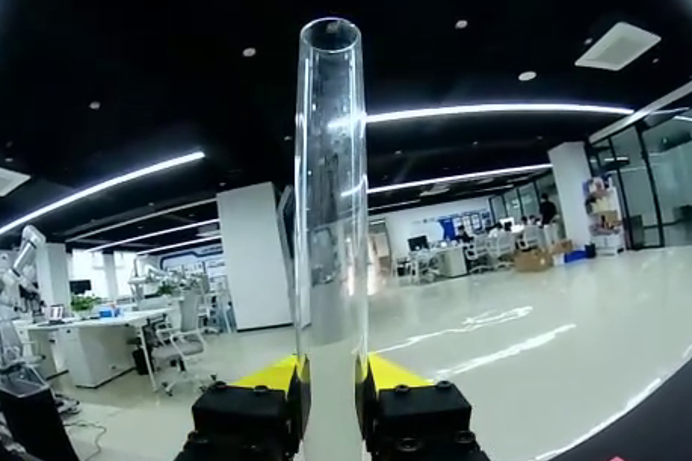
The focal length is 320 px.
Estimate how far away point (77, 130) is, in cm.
222.6
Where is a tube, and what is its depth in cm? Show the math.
Location: (328, 154)
Opposite edges: (296, 293), (366, 293)
Span in the image = 366 − 296 = 70 px
Physical span ≈ 2.2 cm
Depth = focal length × physical span ÷ span in the image = 320 × 2.2 ÷ 70 = 10.1 cm
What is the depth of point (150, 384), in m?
2.693
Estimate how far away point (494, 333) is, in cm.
284.6
